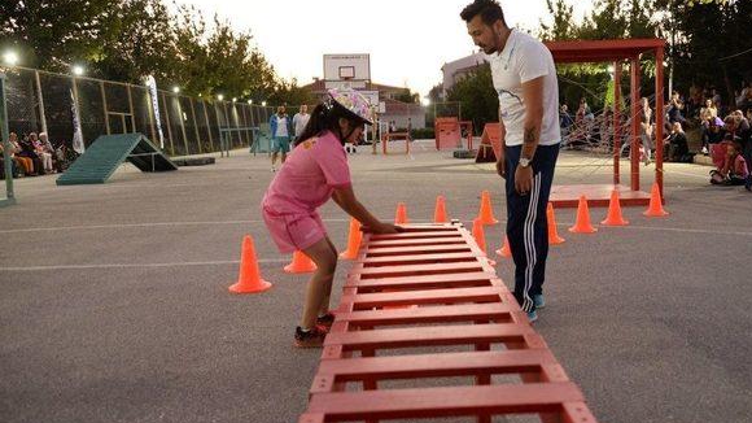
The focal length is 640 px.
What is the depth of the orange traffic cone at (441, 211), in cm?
787.1
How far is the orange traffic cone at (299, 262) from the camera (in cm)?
613.7
